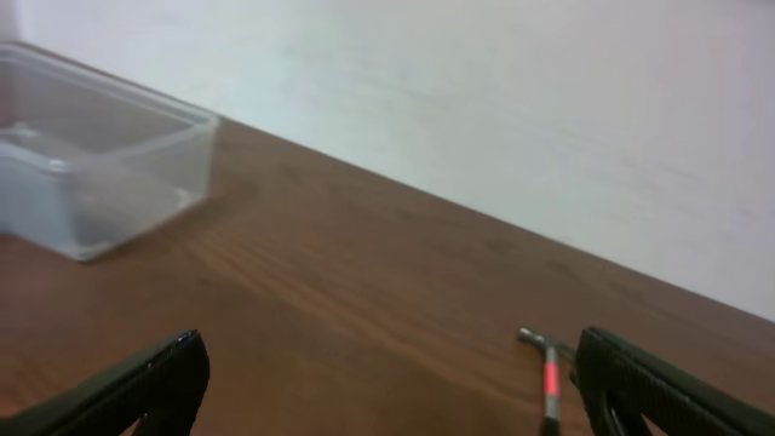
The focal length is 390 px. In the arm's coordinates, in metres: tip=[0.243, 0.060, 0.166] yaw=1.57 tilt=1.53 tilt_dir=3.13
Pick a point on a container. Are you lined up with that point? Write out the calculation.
Container: pixel (105, 199)
Where the gripper would land if lowered vertically: below the picture
Offset right in the picture ≈ -0.213 m
Offset up in the picture ≈ 0.222 m
Picture right, in the arm's axes = (cos(yaw), sin(yaw)) = (cos(1.57), sin(1.57)) = (0.001, 1.000)
Picture up, in the arm's axes = (-sin(yaw), cos(yaw)) = (-1.000, 0.001)
Move = offset right × picture right + offset up × picture up = -0.213 × (0.001, 1.000) + 0.222 × (-1.000, 0.001) = (-0.222, -0.213) m
New position = tip + move = (0.243, 0.060) + (-0.222, -0.213) = (0.021, -0.153) m
Length of the move = √((-0.222)² + (-0.213)²) = 0.308 m
Lined up (within 0.02 m)? 0.308 ≥ 0.02, so no
